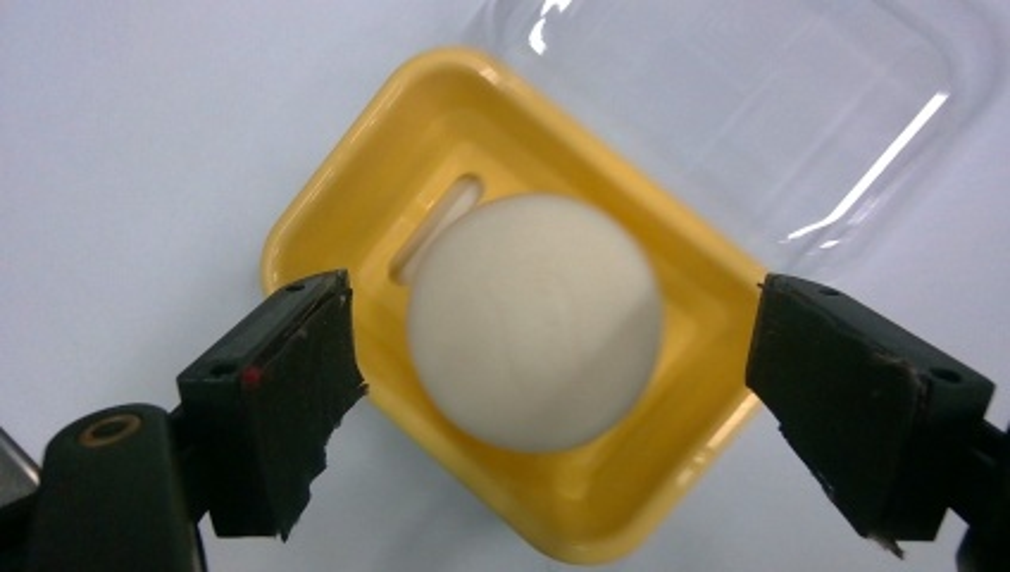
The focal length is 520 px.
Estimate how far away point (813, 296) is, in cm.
8.4
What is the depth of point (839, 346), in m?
0.074
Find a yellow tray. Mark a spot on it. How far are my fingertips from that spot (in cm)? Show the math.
Where the fingertips would meet: pixel (549, 320), depth ≈ 11.4 cm
Yellow tray: pixel (346, 189), depth ≈ 14.6 cm
Forward = object depth − fingertip depth = 14.6 − 11.4 = 3.2 cm
Right of the fingertips ≈ -5.4 cm
Down from the fingertips ≈ -3.5 cm
Straight-line distance = √(forward² + right² + down²) = √(3.2² + (-5.4)² + (-3.5)²) = 7.2 cm
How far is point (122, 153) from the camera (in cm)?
19.1
